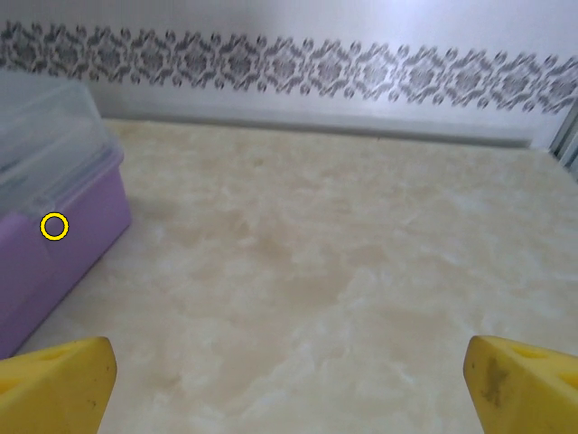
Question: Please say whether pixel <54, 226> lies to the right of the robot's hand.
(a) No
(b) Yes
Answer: (a) No

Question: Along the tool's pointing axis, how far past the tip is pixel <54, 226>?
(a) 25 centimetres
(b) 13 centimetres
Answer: (b) 13 centimetres

